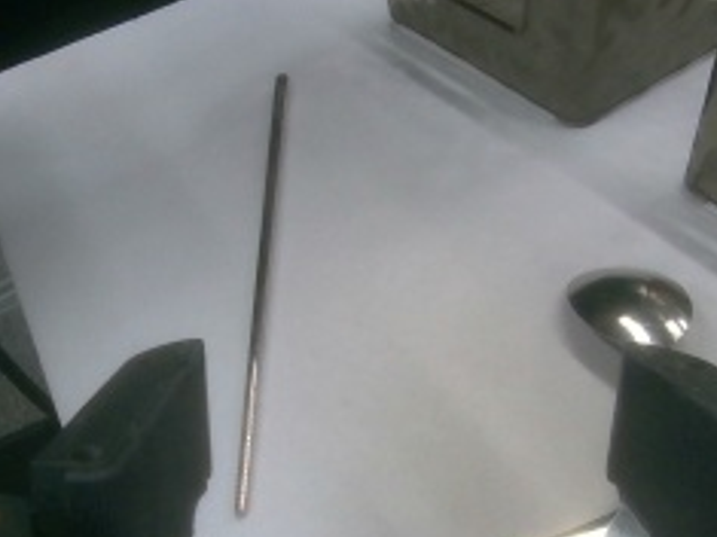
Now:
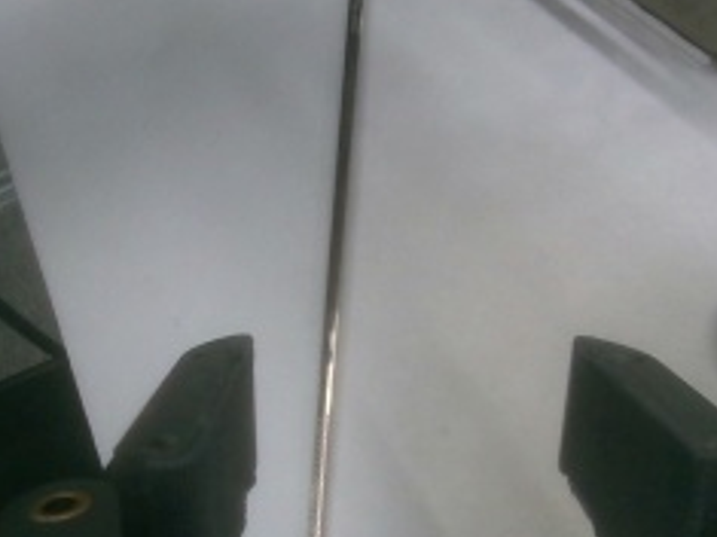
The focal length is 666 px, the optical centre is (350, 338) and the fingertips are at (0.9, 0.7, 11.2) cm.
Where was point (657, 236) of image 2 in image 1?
[514, 246]
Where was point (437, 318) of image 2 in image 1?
[342, 321]
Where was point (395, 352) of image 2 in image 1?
[308, 349]
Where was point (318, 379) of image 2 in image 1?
[246, 374]
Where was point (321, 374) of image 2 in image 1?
[248, 370]
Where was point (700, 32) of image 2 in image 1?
[545, 97]
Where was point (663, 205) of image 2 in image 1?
[519, 224]
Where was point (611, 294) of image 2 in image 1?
[478, 291]
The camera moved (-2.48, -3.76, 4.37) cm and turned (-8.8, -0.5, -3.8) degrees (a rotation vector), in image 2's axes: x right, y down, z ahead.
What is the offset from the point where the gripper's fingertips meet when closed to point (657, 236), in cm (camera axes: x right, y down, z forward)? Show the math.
In image 1: (514, 246)
Lens distortion: small
Corrected for the turn = (514, 246) rotated by (8.8, 0.5, 3.8) degrees = (535, 150)
Disparity in x = 535 − 657 = -122 px
Pixels from centre = 535 − 350 = 185 px
Depth = (focal length × move right − pixels from centre × move ahead) ÷ disparity = (666 × (-2.48) − 185 × 4.37) ÷ (-122) = (-1651.68 − 808.45) ÷ (-122) = -2460.13 ÷ (-122) = 20.2 cm
Right of the camera = (x − centre x) × depth ÷ focal length = (657 − 350) × 20.2 ÷ 666 = 9.3 cm
Down from the camera = (y − centre y) × depth ÷ focal length = (236 − 338) × 20.2 ÷ 666 = -3.1 cm
From the fingertips = (right, down, depth) − fingertips = (9.3, -3.1, 20.2) − (0.9, 0.7, 11.2) = (8.4, -3.8, 9.0) cm
Would the fingertips close on that exact spot? no
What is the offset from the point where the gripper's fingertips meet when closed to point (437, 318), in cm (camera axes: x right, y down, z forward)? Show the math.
In image 1: (342, 321)
Lens distortion: small
Corrected for the turn = (342, 321) rotated by (8.8, 0.5, 3.8) degrees = (352, 217)
Disparity in y = 217 − 318 = -101 px
Pixels from centre = 217 − 338 = -121 px
Depth = (focal length × move down − pixels from centre × move ahead) ÷ disparity = (666 × (-3.76) − (-121) × 4.37) ÷ (-101) = (-2504.16 − (-528.77)) ÷ (-101) = -1975.39 ÷ (-101) = 19.6 cm
Right of the camera = (x − centre x) × depth ÷ focal length = (437 − 350) × 19.6 ÷ 666 = 2.6 cm
Down from the camera = (y − centre y) × depth ÷ focal length = (318 − 338) × 19.6 ÷ 666 = -0.6 cm
From the fingertips = (right, down, depth) − fingertips = (2.6, -0.6, 19.6) − (0.9, 0.7, 11.2) = (1.7, -1.3, 8.4) cm
Would the fingertips close on that exact spot? no
